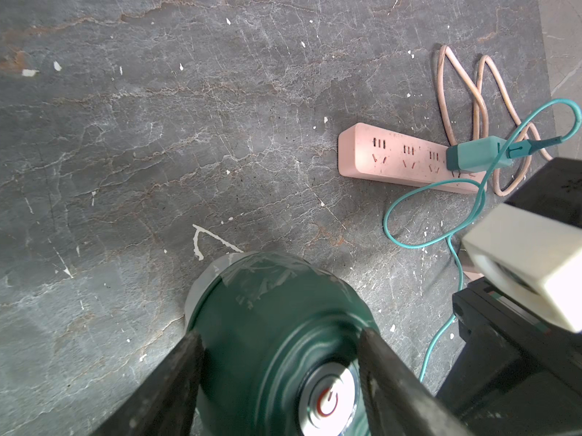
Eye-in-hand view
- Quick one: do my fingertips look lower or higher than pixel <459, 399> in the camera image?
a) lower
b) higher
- b
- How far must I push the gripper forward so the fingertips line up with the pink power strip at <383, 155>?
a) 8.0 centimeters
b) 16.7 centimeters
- b
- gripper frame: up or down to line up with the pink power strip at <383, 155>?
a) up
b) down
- a
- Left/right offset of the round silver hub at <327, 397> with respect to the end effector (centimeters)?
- Right by 1.7 centimeters.
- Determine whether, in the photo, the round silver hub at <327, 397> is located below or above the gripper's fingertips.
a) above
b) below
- b
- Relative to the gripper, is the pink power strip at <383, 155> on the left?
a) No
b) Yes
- a
